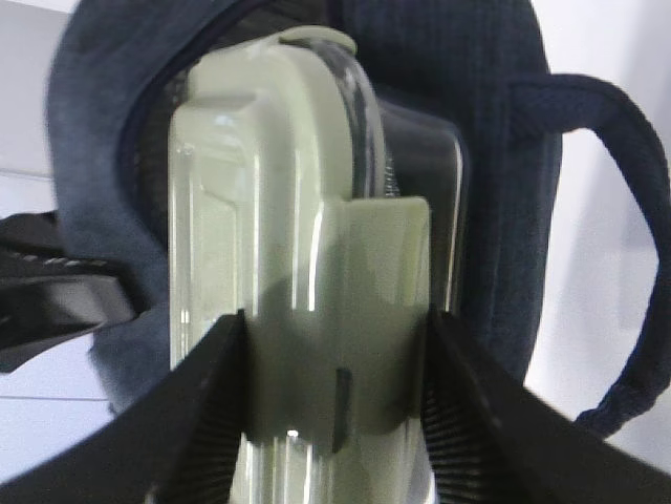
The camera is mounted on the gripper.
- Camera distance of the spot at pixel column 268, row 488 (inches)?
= 4.3
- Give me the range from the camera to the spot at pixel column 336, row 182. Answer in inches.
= 3.7
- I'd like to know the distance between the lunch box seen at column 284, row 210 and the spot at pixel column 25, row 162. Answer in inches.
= 34.9
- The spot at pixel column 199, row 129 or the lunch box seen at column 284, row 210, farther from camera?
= spot at pixel column 199, row 129
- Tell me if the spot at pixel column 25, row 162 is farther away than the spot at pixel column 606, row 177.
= Yep.
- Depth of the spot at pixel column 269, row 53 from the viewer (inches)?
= 4.2
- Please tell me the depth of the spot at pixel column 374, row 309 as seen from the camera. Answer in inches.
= 3.9
